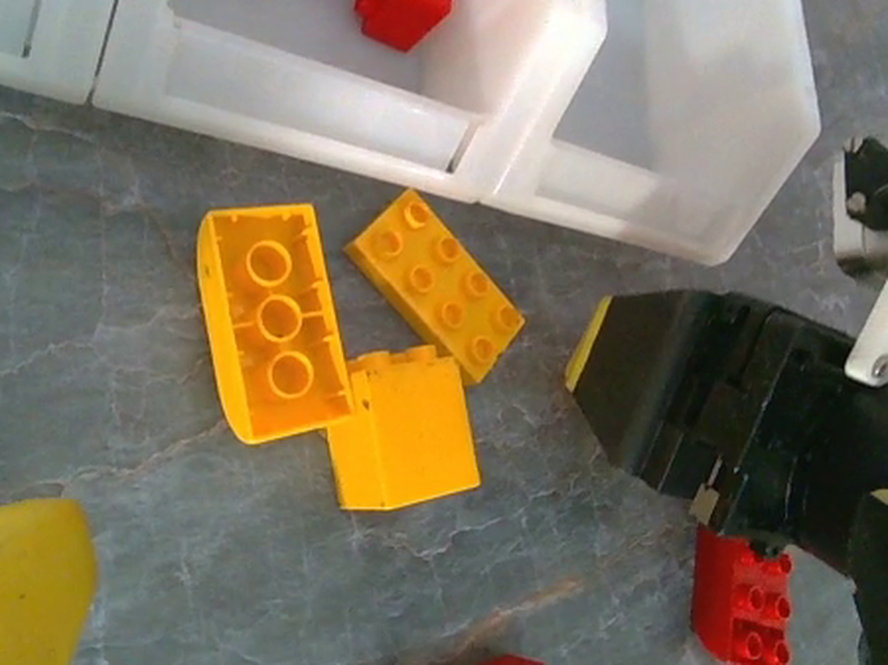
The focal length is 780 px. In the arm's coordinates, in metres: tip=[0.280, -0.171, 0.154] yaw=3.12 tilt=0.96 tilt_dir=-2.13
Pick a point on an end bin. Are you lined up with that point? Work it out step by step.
End bin: pixel (762, 30)
Spot straight below the gripper: (158, 525)
Gap right in the picture ≈ 0.197 m
Gap up in the picture ≈ 0.186 m
Picture right, in the arm's axes = (cos(yaw), sin(yaw)) = (cos(3.12), sin(3.12)) = (-1.000, 0.022)
Picture up, in the arm's axes = (-sin(yaw), cos(yaw)) = (-0.022, -1.000)
Move = gap right × picture right + gap up × picture up = 0.197 × (-1.000, 0.022) + 0.186 × (-0.022, -1.000) = (-0.201, -0.182) m
Target = tip + move = (0.280, -0.171) + (-0.201, -0.182) = (0.079, -0.353) m
Length of the move = √((-0.201)² + (-0.182)²) = 0.271 m
Lined up (within 0.02 m)? 0.271 ≥ 0.02, so no
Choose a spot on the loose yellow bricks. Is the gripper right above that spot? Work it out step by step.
Loose yellow bricks: pixel (405, 435)
Spot straight below the gripper: (158, 525)
Gap right in the picture ≈ 0.056 m
Gap up in the picture ≈ 0.024 m
Picture right, in the arm's axes = (cos(yaw), sin(yaw)) = (cos(3.12), sin(3.12)) = (-1.000, 0.022)
Picture up, in the arm's axes = (-sin(yaw), cos(yaw)) = (-0.022, -1.000)
Move = gap right × picture right + gap up × picture up = 0.056 × (-1.000, 0.022) + 0.024 × (-0.022, -1.000) = (-0.057, -0.023) m
Target = tip + move = (0.280, -0.171) + (-0.057, -0.023) = (0.223, -0.194) m
Length of the move = √((-0.057)² + (-0.023)²) = 0.061 m
Lined up (within 0.02 m)? 0.061 ≥ 0.02, so no
